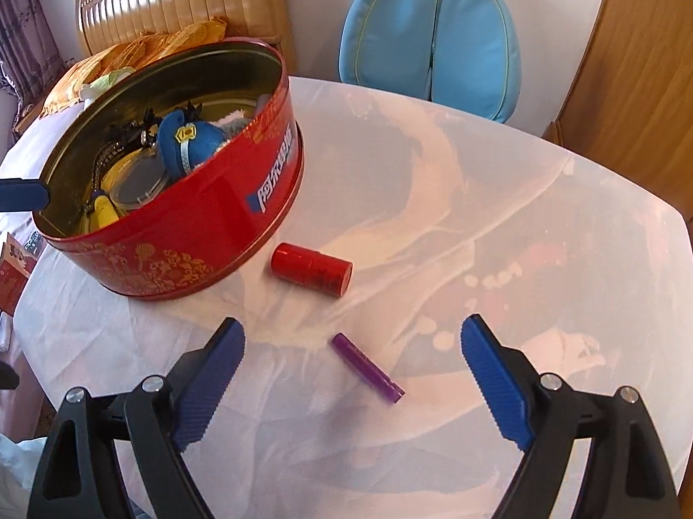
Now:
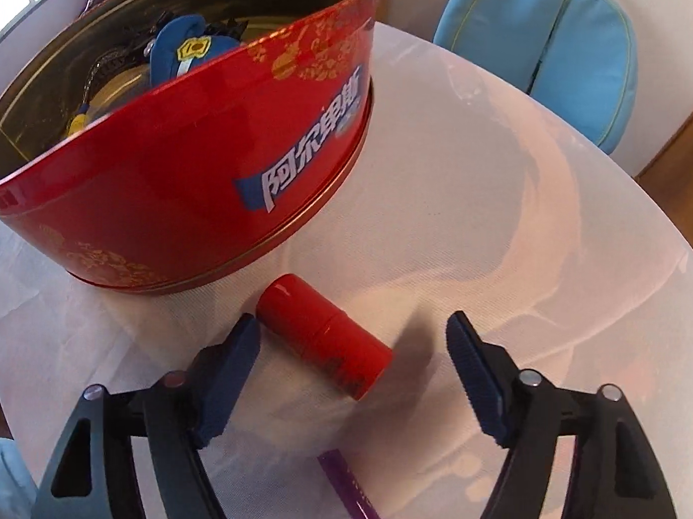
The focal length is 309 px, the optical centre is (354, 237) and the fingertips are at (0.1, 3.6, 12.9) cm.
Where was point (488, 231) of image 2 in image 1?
[393, 191]
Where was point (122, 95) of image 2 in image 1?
[125, 174]
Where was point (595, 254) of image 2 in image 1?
[477, 183]
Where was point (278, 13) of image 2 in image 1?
[221, 89]
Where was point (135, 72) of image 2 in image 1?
[131, 156]
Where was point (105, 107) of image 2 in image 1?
[118, 187]
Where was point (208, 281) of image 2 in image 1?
[235, 268]
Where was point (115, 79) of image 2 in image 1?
[115, 165]
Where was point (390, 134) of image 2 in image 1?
[318, 153]
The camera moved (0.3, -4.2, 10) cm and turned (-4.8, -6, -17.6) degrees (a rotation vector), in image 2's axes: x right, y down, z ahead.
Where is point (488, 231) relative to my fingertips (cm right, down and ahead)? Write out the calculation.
In image 1: (393, 191)
Lens distortion: small
Corrected for the turn = (393, 191) rotated by (4.8, 6, 17.6) degrees = (443, 183)
Shift in y = 183 - 231 = -48 px
Pixels from centre = 183 - 237 = -54 px
Depth = (focal length × move down - pixels from centre × move ahead) / shift = (309 × (-4.2) - (-54) × 10) / (-48) = (-1297.8 - (-540)) / (-48) = -757.8 / (-48) = 15.8 cm
Right of the camera ≈ 7.3 cm
Down from the camera ≈ -0.3 cm
Offset = (right, down, depth) - fingertips = (7.3, -0.3, 15.8) - (0.1, 3.6, 12.9) = (7.2, -3.9, 2.9) cm
Would the fingertips close on that exact spot? no
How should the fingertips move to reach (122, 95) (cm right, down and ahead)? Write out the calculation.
In image 1: (125, 174)
Lens distortion: too large to triangulate
Estimated depth ≈ 15.8 cm
Right of the camera ≈ -16.8 cm
Down from the camera ≈ -10.3 cm
Offset = (right, down, depth) - fingertips = (-16.8, -10.3, 15.8) - (0.1, 3.6, 12.9) = (-16.9, -13.9, 2.9) cm
Would the fingertips close on that exact spot? no
